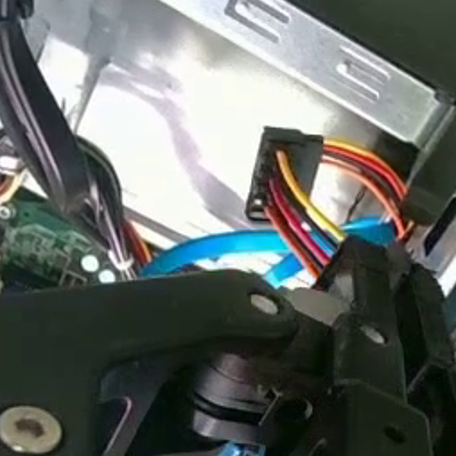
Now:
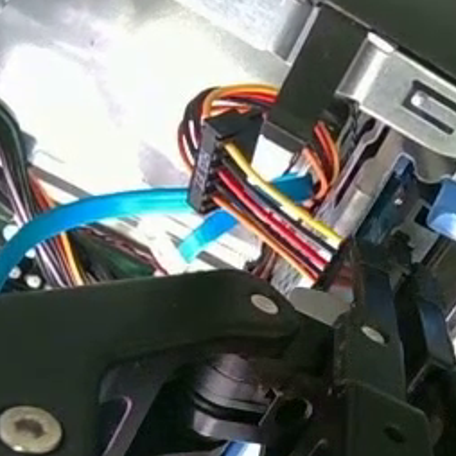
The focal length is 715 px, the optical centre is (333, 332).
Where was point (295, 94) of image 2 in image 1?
[430, 176]
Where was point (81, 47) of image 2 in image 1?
[159, 90]
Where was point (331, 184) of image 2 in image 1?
[410, 226]
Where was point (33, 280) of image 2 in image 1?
hidden
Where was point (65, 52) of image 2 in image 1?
[143, 95]
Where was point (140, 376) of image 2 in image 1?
on the gripper
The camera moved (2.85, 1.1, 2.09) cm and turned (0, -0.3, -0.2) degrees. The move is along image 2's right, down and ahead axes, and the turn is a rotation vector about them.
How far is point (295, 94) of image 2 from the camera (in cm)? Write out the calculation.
Same point in image 1: (430, 176)
Lens distortion: small
With the camera's turn undone = (430, 176) rotated by (0, 0.3, 0.2) degrees = (434, 176)
Parallax in x = 434 - 295 = 139 px
Pixels from centre = 434 - 333 = 101 px
Depth = (focal length × move right - pixels from centre × move ahead) / parallax = (715 × 2.85 - 101 × 2.09) / 139 = (2037.75 - 211.09) / 139 = 1826.66 / 139 = 13.1 cm
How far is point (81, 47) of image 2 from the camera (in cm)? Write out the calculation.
Same point in image 1: (159, 90)
Lens distortion: small
With the camera's turn undone = (159, 90) rotated by (0, 0.3, 0.2) degrees = (164, 90)
Parallax in x = 164 - 81 = 83 px
Pixels from centre = 164 - 333 = -169 px
Depth = (focal length × move right - pixels from centre × move ahead) / parallax = (715 × 2.85 - (-169) × 2.09) / 83 = (2037.75 - (-353.21)) / 83 = 2390.96 / 83 = 28.8 cm
